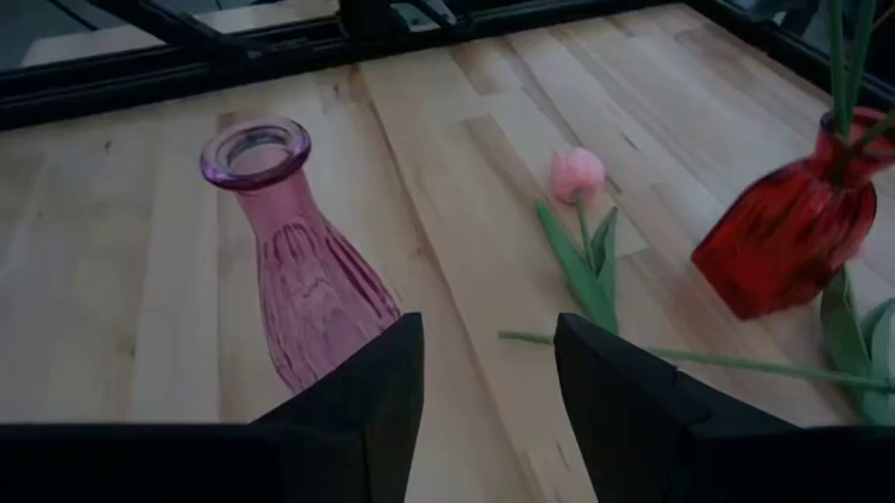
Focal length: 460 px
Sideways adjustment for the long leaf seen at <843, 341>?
right 19.6 centimetres
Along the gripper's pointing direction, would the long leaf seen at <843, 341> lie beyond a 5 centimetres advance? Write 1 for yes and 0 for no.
1
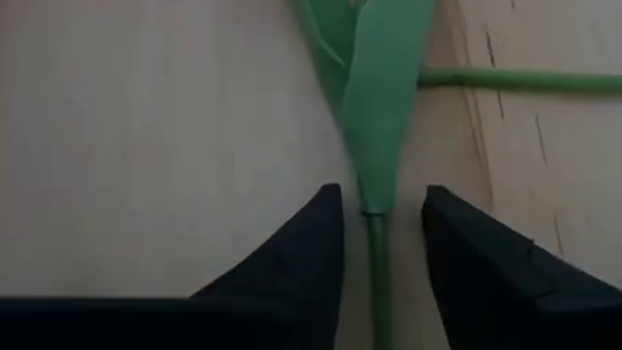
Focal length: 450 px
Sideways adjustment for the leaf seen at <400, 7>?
right 0.5 centimetres
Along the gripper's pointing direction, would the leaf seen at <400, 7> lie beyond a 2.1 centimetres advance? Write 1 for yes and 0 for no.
1
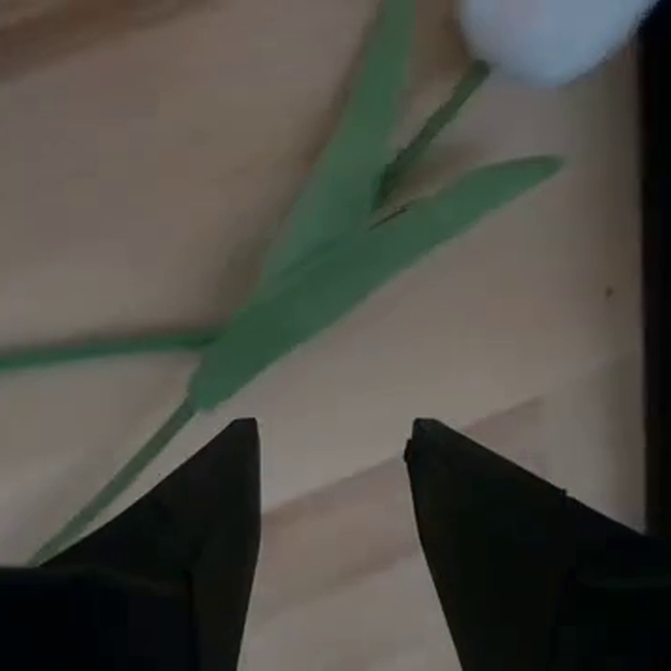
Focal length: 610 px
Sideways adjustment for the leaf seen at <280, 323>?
left 1.1 centimetres
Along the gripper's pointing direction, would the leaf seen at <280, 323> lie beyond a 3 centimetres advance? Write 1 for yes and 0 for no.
1
